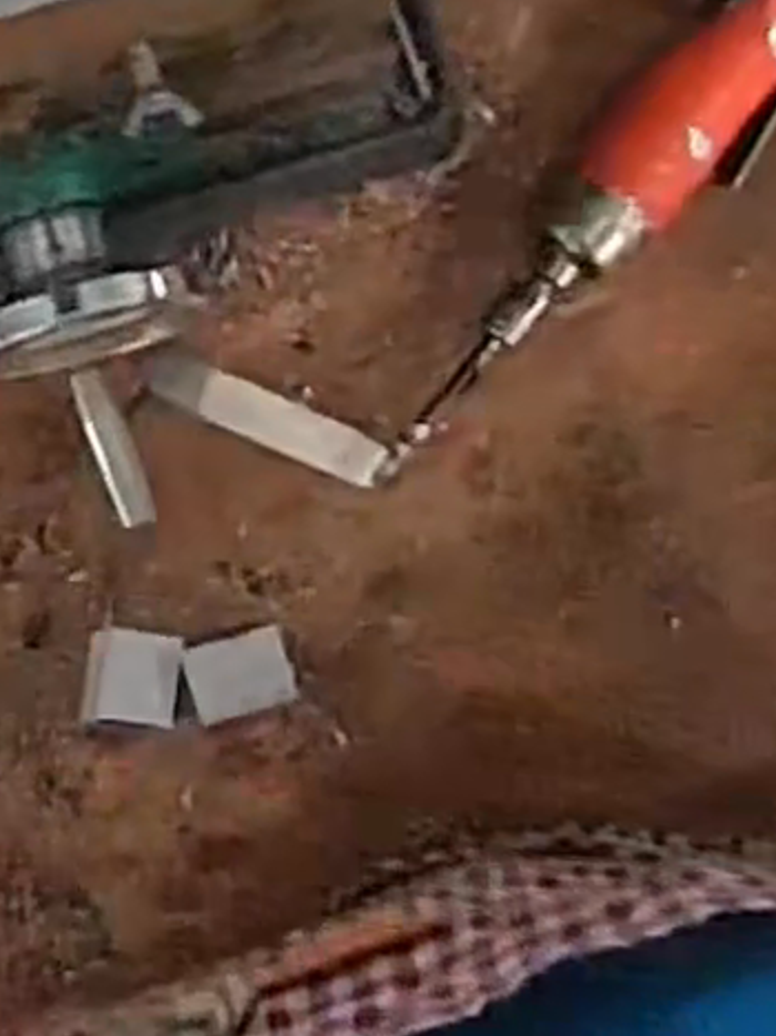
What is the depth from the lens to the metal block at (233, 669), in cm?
60.1
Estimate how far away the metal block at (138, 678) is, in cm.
60.4
